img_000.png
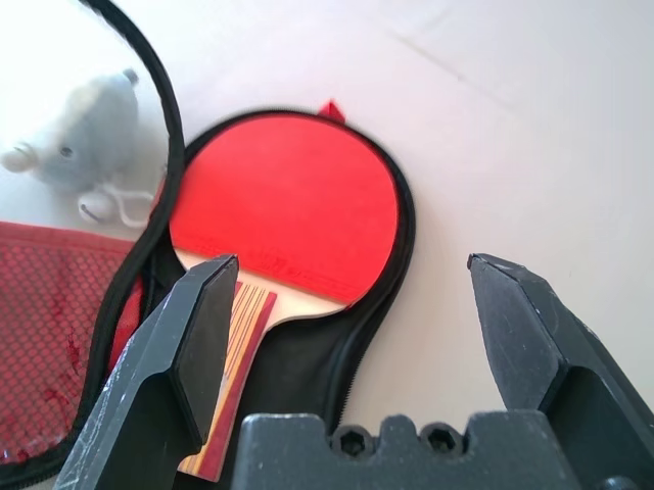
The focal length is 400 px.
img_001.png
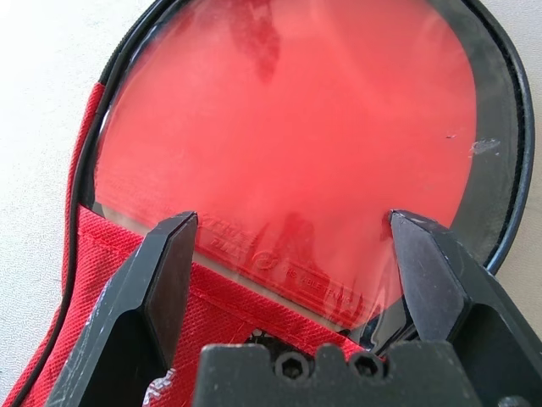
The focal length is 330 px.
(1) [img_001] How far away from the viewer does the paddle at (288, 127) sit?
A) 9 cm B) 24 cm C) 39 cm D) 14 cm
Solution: D) 14 cm
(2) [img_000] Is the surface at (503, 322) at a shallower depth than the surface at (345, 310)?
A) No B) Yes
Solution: B) Yes
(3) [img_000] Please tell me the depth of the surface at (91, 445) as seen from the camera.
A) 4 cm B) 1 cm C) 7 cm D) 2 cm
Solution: C) 7 cm
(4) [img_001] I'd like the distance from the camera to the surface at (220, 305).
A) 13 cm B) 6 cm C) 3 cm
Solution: A) 13 cm
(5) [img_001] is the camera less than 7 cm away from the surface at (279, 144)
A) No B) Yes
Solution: A) No
